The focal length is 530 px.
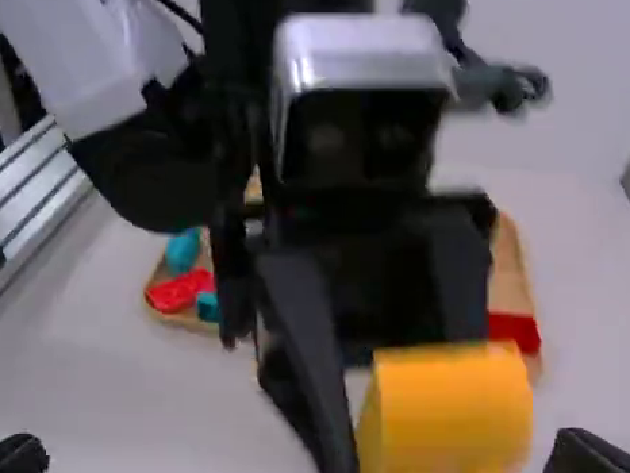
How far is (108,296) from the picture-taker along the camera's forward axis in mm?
515

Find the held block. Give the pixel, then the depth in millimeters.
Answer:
(450, 425), 105 millimeters

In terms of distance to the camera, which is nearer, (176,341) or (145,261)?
(176,341)

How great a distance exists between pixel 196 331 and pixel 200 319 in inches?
0.54

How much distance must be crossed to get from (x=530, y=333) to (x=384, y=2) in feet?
1.437

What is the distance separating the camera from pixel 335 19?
13.3 centimetres

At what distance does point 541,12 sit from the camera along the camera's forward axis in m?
0.658

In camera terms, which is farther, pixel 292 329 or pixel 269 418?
pixel 269 418

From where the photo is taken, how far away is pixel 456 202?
19.0 centimetres

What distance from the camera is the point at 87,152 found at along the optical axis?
242 mm

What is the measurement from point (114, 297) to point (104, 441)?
15.8cm

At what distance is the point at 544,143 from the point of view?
2.480 feet

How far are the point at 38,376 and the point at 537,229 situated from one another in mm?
574

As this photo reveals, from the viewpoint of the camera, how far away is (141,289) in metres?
0.525

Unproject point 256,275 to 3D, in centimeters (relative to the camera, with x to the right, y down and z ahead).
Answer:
(-1.8, 1.2, 15.9)

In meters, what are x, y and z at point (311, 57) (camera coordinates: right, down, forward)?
(-0.001, -0.042, 0.127)

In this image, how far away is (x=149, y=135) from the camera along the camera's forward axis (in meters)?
0.234

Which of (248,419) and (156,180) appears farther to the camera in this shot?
(248,419)
